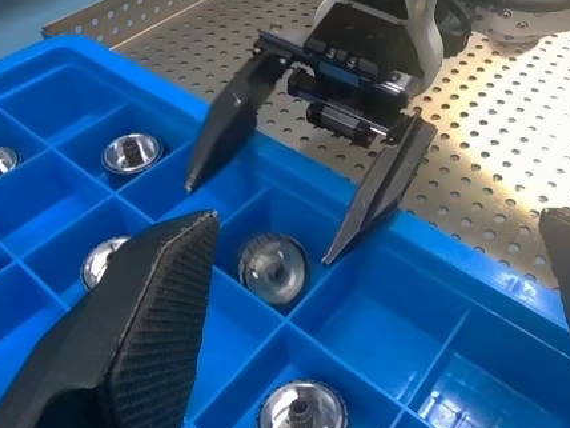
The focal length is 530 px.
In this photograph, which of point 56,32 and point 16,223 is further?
point 56,32

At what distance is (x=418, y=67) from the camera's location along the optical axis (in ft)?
0.75

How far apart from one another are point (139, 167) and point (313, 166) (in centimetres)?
10.6

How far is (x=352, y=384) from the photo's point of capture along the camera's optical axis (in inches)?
8.16

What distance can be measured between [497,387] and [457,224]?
9.6 cm

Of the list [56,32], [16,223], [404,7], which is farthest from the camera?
[56,32]

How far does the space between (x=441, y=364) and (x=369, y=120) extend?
112mm

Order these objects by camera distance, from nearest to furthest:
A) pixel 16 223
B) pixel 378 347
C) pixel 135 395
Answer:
pixel 135 395 < pixel 378 347 < pixel 16 223

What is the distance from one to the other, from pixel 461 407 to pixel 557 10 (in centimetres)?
17.8

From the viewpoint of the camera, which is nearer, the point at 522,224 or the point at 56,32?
the point at 522,224

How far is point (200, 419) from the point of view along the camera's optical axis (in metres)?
0.20

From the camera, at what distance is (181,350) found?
8.4 centimetres

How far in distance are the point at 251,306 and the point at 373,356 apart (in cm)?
5.9

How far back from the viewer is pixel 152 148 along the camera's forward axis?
0.998 ft

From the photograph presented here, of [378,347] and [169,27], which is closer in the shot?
[378,347]

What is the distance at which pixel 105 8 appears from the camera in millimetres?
432

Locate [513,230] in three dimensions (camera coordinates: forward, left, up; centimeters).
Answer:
(28.9, -12.9, -0.9)

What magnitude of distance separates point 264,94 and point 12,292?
0.477 ft

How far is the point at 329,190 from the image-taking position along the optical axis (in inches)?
9.34

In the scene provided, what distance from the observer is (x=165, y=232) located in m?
0.09

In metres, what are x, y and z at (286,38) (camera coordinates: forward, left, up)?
(0.241, -0.001, 0.082)

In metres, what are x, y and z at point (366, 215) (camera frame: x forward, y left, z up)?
(0.218, -0.034, -0.001)

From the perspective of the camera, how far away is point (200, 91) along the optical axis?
1.298ft
